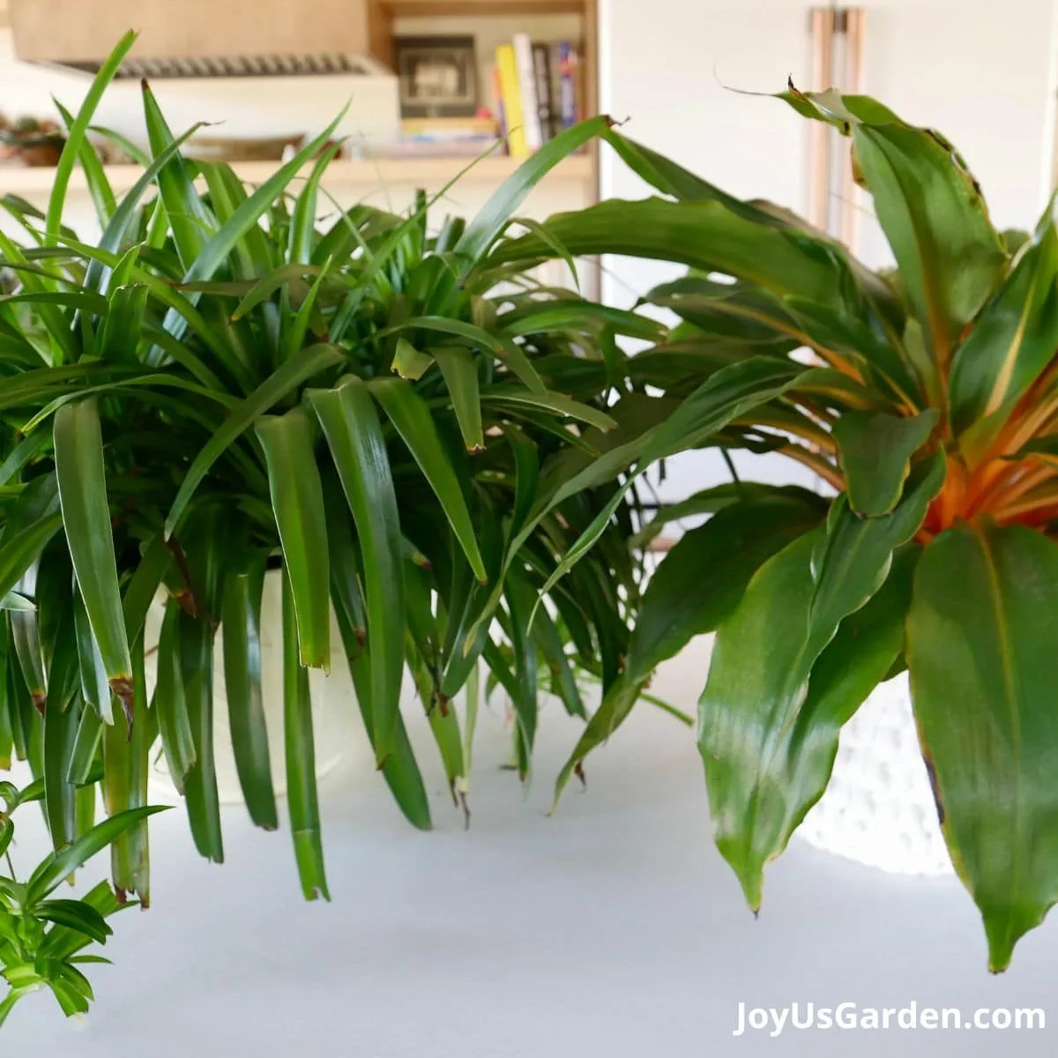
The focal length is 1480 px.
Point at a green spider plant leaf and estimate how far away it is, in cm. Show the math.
Location: (372, 533)
Edge pixels: (350, 377), (385, 758)
Size in the image = sqrt((385 - 350)^2 + (758 - 377)^2) = 383 px
Physical size: about 25.9 cm
Depth = focal length * physical size / size in the image = 1480 * 25.9 / 383 = 100.1 cm
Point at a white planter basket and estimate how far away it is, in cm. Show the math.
Location: (324, 704)
Edge pixels: (149, 693), (356, 705)
Size in the image = sqrt((356 - 149)^2 + (705 - 693)^2) = 207 px
Physical size: about 15.9 cm
Depth = focal length * physical size / size in the image = 1480 * 15.9 / 207 = 113.7 cm
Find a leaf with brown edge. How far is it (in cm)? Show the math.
Location: (91, 535)
Edge pixels: (72, 402), (129, 719)
Size in the image = sqrt((129 - 72)^2 + (719 - 402)^2) = 322 px
Physical size: about 21.3 cm
Depth = focal length * physical size / size in the image = 1480 * 21.3 / 322 = 97.9 cm
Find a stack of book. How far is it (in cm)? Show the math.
Location: (444, 137)
Edge pixels: (386, 145), (498, 132)
Size in the image = sqrt((498 - 386)^2 + (145 - 132)^2) = 113 px
Physical size: about 20.8 cm
Depth = focal length * physical size / size in the image = 1480 * 20.8 / 113 = 272.4 cm
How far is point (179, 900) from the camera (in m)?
1.072
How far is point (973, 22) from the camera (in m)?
2.367
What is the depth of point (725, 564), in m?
1.057
